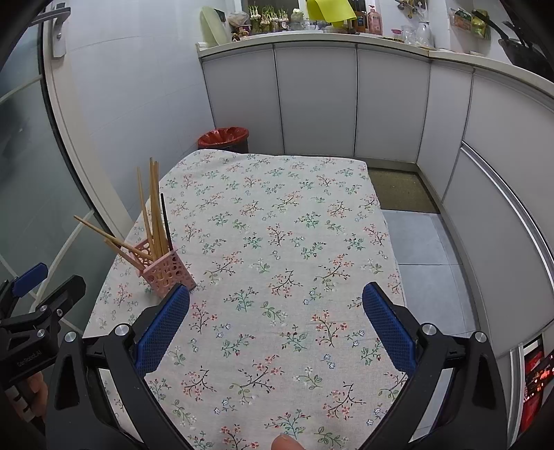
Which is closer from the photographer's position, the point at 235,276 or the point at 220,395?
the point at 220,395

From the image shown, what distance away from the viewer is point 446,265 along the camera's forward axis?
640 millimetres

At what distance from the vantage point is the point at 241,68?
2.814ft

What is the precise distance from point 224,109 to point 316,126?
1.702 feet

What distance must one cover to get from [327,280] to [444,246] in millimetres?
729

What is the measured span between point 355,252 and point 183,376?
1.173ft

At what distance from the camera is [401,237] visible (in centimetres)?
77.5

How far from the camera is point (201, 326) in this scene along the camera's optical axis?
29.7 centimetres

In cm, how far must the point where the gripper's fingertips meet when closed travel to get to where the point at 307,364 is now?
19.2

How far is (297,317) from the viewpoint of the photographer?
298 millimetres

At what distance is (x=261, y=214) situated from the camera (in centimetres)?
47.7

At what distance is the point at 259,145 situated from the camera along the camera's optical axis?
3.833 ft

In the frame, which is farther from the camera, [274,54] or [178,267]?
[274,54]

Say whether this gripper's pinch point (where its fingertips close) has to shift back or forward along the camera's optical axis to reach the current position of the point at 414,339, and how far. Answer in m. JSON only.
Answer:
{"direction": "back", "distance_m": 0.070}

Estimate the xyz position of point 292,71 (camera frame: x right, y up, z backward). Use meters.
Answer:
(0.074, 0.752, -0.840)

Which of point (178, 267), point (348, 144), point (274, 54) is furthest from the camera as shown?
point (348, 144)

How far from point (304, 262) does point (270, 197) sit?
0.208 metres

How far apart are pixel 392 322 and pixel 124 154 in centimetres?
78.2

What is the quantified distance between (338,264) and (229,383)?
0.859 ft

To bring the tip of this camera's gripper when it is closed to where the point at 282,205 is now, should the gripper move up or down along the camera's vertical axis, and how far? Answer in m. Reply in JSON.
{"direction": "up", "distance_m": 0.085}

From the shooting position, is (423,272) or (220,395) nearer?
(220,395)

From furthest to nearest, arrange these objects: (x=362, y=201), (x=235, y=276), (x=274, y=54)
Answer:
1. (x=274, y=54)
2. (x=362, y=201)
3. (x=235, y=276)

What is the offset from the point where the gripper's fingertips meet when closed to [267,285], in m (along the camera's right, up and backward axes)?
(-0.017, -0.062, -0.218)

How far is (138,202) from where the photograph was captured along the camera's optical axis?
0.650 meters

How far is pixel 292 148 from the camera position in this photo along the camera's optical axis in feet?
3.756

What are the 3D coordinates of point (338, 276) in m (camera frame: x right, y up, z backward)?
(0.103, -0.083, -0.342)

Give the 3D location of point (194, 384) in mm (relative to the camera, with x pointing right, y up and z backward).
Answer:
(-117, -225, -225)
